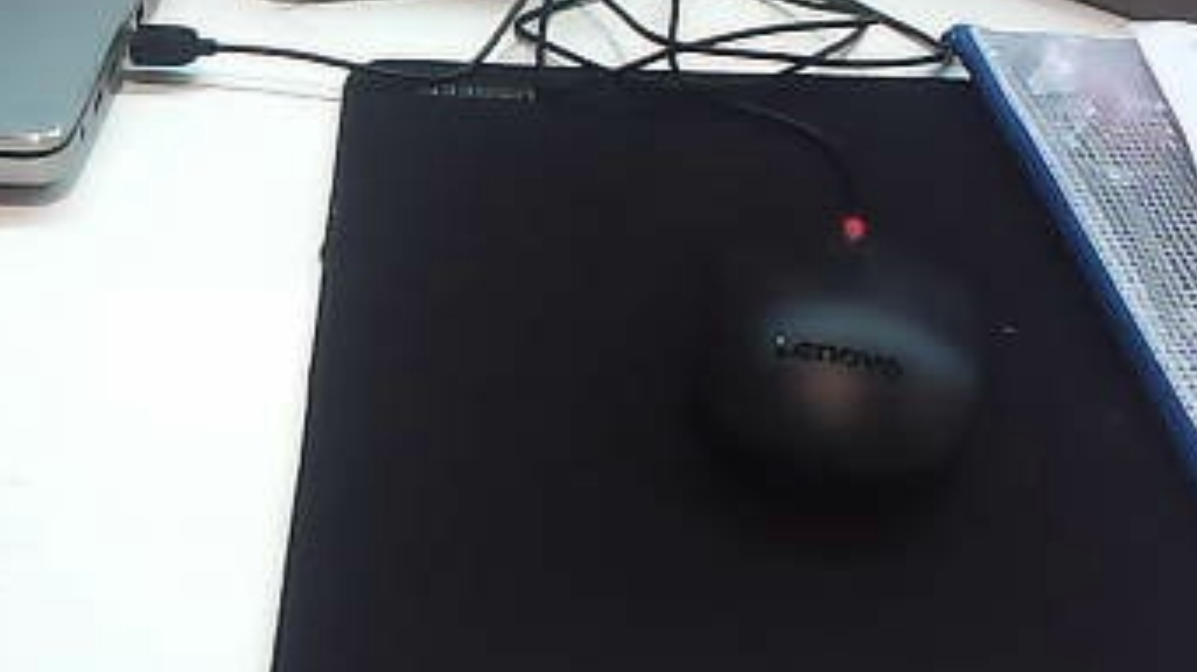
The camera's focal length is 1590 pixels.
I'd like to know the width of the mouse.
6.1 cm
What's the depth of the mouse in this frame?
34.0 cm
